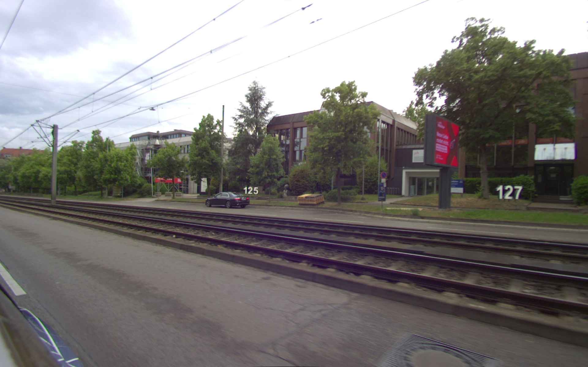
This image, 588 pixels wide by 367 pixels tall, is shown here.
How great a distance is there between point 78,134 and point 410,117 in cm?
5123

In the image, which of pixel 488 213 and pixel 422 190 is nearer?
pixel 488 213

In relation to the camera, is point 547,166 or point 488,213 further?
point 547,166

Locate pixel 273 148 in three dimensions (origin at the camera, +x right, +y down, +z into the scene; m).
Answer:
(-1.59, -3.20, 29.64)

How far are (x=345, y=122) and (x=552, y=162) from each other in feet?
54.3

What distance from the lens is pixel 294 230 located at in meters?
10.9

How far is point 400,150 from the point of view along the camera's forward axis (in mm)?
39112

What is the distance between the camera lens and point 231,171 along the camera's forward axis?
43907mm

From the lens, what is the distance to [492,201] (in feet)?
66.0

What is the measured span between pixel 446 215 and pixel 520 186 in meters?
11.7

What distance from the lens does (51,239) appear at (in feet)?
30.6

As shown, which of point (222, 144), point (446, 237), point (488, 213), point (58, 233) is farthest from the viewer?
point (222, 144)

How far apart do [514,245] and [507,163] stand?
22450 mm

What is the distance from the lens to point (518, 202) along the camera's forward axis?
19750 mm

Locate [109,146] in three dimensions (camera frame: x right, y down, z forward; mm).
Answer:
(-31920, -6252, 54089)

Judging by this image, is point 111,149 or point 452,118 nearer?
point 452,118

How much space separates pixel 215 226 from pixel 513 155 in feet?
85.2

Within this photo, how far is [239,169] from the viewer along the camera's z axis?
46884 millimetres

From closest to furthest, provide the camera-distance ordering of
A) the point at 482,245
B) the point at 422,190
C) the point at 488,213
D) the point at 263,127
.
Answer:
1. the point at 482,245
2. the point at 488,213
3. the point at 422,190
4. the point at 263,127

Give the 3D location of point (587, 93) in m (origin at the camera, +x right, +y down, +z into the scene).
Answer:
(22.37, -6.47, 22.91)

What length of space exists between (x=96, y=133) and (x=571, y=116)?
2452 inches

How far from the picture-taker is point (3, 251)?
764 centimetres

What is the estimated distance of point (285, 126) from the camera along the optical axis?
1759 inches
